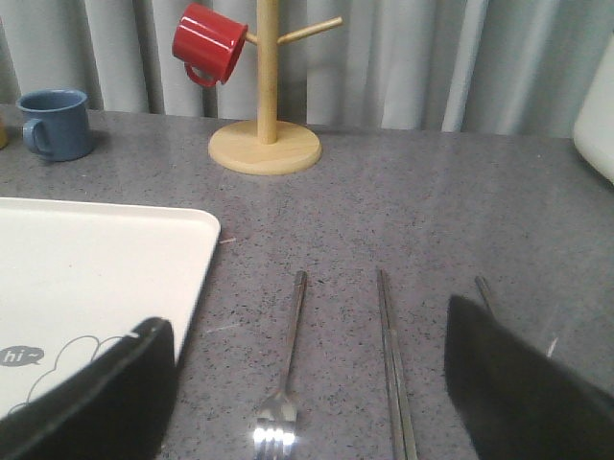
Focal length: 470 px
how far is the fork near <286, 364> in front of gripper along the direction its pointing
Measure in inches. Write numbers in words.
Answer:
Seven inches.
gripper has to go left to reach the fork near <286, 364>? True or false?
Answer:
True.
